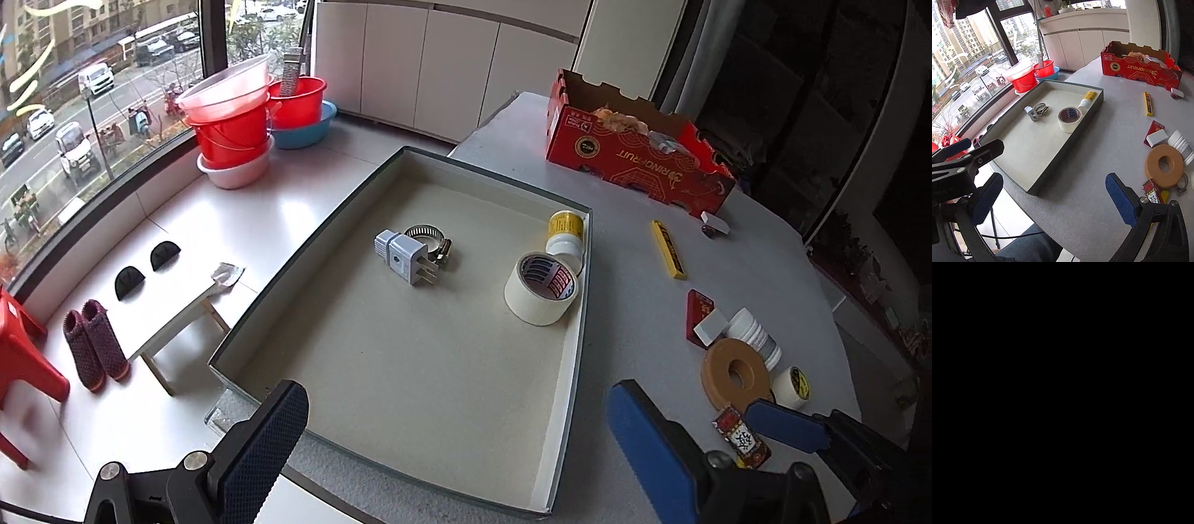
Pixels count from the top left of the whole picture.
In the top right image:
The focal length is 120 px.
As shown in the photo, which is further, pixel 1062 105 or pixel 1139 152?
pixel 1062 105

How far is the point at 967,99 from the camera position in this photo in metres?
1.145

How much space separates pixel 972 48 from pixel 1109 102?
62.31 inches

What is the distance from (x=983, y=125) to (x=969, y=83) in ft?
1.880

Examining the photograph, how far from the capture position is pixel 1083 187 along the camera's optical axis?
19.1cm

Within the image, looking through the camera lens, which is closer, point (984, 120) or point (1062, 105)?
point (1062, 105)

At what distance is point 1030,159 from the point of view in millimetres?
245

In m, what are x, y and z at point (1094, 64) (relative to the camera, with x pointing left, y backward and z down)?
(-0.140, -0.480, -0.291)

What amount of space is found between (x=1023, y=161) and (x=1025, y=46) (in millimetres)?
1720

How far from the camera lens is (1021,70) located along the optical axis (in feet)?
3.773

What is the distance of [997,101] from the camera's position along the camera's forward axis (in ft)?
4.535

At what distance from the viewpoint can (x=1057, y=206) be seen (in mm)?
179

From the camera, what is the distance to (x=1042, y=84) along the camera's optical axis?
38.8 cm

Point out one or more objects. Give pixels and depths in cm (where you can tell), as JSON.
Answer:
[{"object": "tan ring", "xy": [1164, 164]}, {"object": "grey plug adapter", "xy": [1031, 113], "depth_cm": 29.4}, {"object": "metal hose clamp", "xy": [1041, 107], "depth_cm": 32.9}, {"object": "white tape roll", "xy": [1069, 119], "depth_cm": 28.8}, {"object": "white bottle", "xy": [1182, 147]}, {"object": "red fruit carton", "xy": [1140, 65], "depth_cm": 29.9}]

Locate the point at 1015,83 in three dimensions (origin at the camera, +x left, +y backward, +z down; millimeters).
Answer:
(527, -1270, -550)

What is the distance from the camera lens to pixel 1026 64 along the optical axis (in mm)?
1162

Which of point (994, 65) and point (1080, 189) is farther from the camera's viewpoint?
point (994, 65)

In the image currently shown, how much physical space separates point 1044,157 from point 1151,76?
0.408 meters
